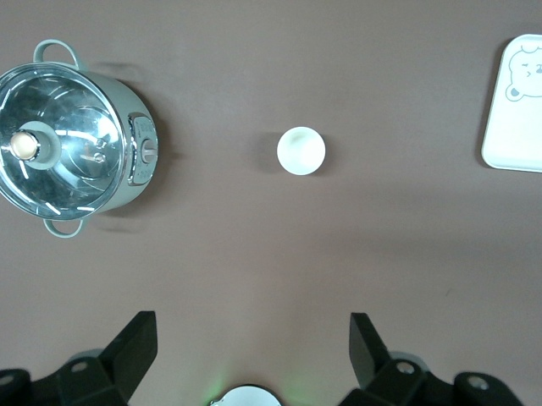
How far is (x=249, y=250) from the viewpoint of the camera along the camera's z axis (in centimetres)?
65.7

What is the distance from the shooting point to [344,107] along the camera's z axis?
0.590m

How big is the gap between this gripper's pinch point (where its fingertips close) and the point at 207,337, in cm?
59.7

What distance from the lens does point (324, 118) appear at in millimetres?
597

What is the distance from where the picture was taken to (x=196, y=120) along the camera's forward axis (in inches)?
24.19

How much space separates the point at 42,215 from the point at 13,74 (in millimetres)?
219

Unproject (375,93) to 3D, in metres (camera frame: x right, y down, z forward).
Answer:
(0.181, -0.202, 0.581)

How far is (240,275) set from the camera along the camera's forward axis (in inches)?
26.34

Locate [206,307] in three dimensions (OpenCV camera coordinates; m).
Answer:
(-0.142, 0.212, 0.690)

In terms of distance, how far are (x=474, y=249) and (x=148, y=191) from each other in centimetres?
64.2

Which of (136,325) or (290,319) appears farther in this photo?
(290,319)

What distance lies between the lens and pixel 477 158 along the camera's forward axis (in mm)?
590

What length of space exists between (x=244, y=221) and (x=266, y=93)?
244 mm

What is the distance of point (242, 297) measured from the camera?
679 mm

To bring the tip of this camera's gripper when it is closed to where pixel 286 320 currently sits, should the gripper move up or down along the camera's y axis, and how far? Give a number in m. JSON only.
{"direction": "down", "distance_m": 0.176}

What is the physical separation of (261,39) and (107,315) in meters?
0.649

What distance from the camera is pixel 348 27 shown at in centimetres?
56.3

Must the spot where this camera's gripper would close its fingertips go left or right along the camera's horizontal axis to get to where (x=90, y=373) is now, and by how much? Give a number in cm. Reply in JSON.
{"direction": "left", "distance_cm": 4.7}

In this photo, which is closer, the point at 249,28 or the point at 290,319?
the point at 249,28

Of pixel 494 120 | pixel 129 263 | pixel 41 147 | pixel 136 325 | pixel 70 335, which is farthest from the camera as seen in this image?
pixel 70 335

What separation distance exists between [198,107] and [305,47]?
0.220 m

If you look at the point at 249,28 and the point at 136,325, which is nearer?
the point at 136,325

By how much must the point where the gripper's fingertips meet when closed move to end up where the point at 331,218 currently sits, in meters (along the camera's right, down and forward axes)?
(0.122, -0.039, 0.468)

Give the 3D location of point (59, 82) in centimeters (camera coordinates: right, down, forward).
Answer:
(-33.3, -19.4, 50.6)

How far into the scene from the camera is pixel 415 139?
59.2cm

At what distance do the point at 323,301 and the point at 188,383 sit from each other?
36.2cm

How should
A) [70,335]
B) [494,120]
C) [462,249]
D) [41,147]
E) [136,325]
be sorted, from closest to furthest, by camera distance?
[136,325], [41,147], [494,120], [462,249], [70,335]
